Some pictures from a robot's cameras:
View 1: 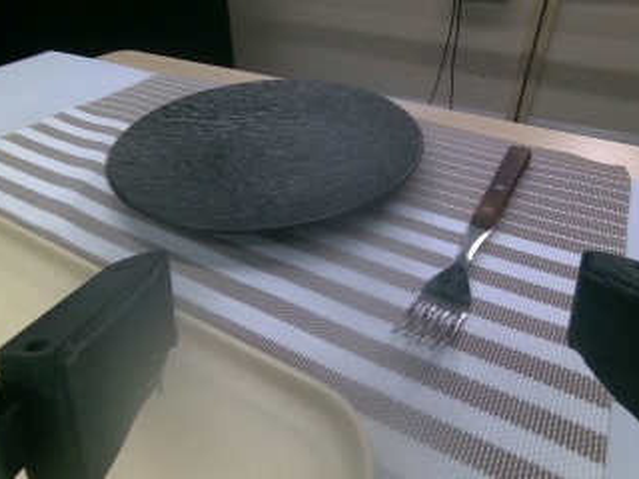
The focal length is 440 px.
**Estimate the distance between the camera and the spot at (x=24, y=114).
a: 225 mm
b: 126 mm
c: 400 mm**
c

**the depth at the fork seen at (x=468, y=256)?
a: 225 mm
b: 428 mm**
a

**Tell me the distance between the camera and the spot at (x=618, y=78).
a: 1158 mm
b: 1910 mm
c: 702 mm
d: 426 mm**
a

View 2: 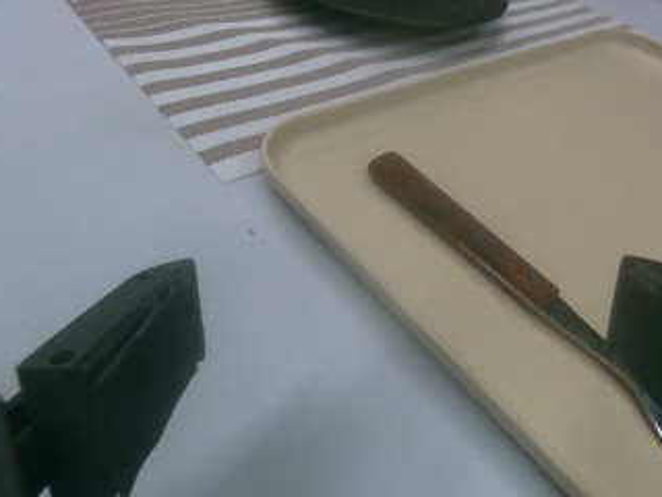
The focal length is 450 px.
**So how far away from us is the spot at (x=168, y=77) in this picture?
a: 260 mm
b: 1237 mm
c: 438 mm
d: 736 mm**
a

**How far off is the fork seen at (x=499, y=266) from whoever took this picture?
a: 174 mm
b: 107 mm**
a

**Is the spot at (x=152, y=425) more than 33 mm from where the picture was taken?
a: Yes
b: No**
a

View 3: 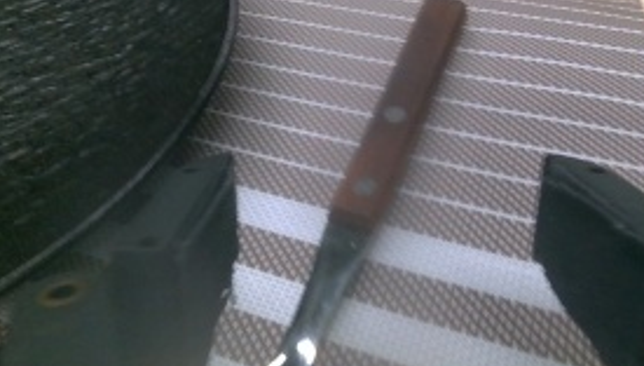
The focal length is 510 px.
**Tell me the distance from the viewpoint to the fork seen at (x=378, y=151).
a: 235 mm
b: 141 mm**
b

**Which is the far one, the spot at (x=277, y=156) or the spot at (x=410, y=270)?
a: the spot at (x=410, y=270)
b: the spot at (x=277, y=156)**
b

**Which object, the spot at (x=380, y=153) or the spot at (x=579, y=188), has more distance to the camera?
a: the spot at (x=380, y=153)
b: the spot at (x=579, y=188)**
a

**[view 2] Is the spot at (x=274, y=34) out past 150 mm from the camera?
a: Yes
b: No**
a

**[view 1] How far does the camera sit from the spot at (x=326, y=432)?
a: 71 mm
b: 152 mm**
b

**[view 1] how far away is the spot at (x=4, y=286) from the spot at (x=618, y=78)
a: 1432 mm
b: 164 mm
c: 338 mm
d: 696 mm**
a

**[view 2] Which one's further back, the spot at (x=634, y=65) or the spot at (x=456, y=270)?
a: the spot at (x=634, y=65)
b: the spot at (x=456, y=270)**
a

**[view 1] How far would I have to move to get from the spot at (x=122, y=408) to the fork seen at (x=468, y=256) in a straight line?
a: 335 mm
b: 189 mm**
b

